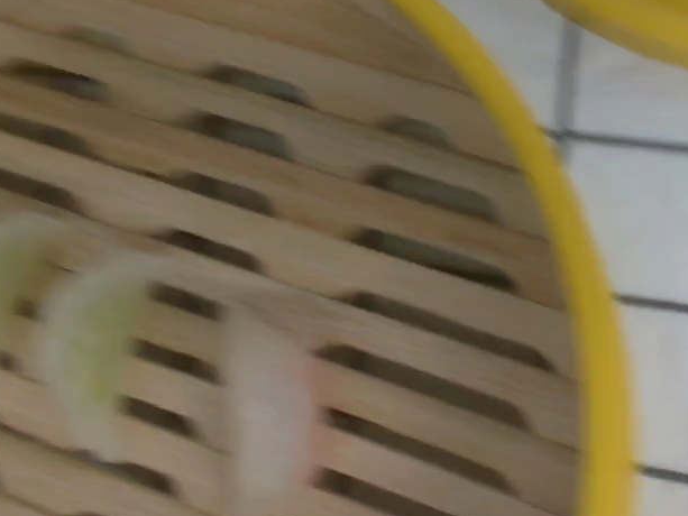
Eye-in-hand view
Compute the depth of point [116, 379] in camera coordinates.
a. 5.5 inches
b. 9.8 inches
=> b
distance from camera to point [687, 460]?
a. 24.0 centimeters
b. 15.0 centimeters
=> a
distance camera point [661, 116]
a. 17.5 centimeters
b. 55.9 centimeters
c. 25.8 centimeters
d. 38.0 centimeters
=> c
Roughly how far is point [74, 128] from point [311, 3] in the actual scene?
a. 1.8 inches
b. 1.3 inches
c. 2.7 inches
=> c
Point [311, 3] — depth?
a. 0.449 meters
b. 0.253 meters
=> b
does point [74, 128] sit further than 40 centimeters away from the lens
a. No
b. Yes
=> a
